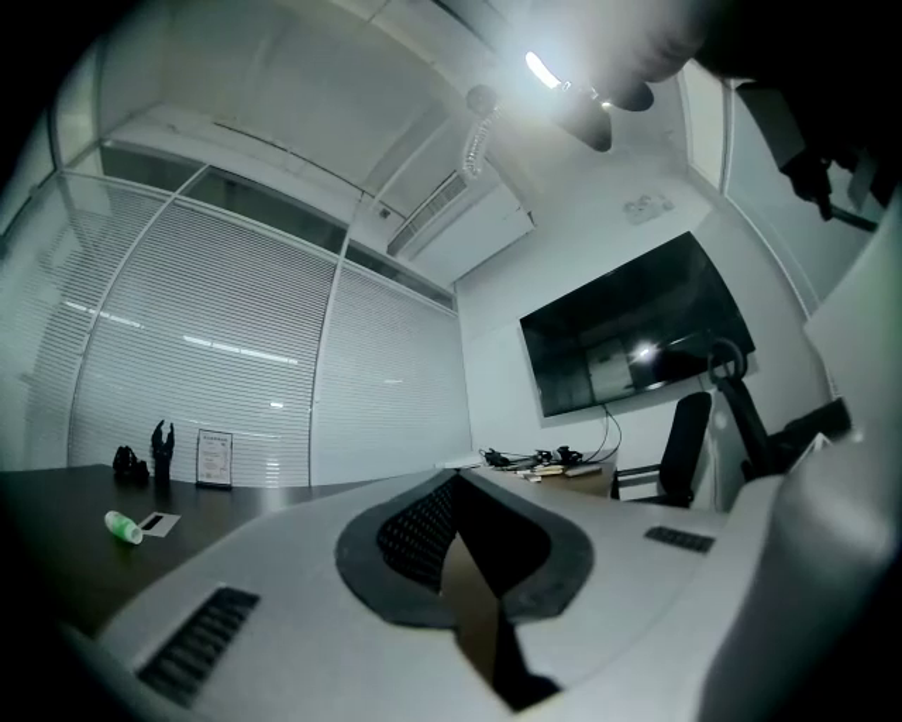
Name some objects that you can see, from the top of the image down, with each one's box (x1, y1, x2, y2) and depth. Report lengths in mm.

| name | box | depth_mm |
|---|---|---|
| window blind | [313, 261, 471, 484] | 1385 |
| black object | [557, 446, 583, 465] | 1068 |
| black object | [483, 448, 510, 468] | 1316 |

